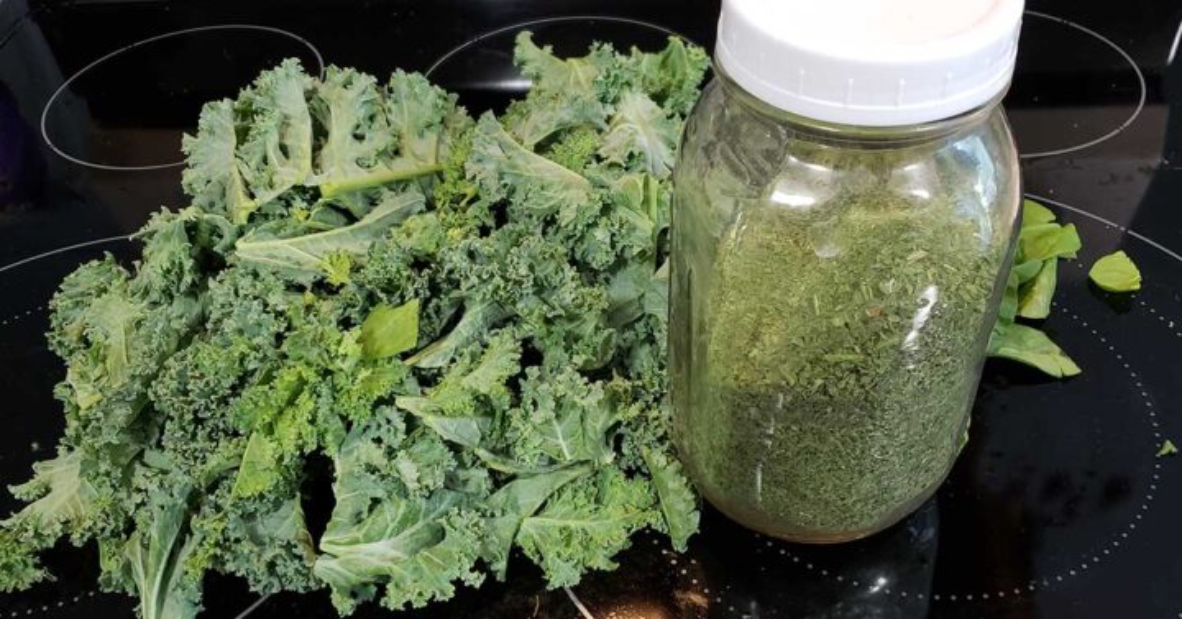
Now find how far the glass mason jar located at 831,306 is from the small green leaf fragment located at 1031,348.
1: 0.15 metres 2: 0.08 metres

1: 0.15 metres

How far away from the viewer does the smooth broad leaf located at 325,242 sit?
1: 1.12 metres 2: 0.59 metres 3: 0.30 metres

2: 0.59 metres

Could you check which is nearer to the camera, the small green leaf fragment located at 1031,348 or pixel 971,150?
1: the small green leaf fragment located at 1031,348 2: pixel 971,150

2: pixel 971,150

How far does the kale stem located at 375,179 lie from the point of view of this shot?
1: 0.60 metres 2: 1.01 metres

1: 0.60 metres

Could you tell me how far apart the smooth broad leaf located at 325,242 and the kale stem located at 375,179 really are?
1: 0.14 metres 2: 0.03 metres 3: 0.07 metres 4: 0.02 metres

2: 0.03 metres

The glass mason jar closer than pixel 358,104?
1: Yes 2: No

1: Yes

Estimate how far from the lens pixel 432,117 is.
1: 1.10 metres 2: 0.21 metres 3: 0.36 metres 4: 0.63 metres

4: 0.63 metres

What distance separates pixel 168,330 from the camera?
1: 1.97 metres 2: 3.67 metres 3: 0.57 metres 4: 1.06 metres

3: 0.57 metres

